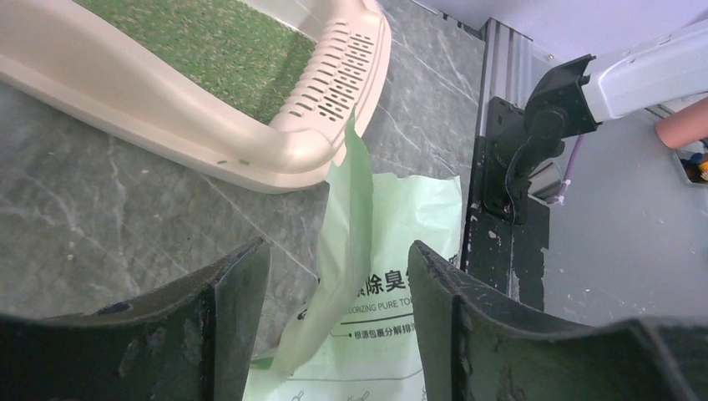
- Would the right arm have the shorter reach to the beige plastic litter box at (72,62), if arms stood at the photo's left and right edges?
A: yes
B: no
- B: no
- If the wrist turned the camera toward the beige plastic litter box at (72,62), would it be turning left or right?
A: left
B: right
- A: left
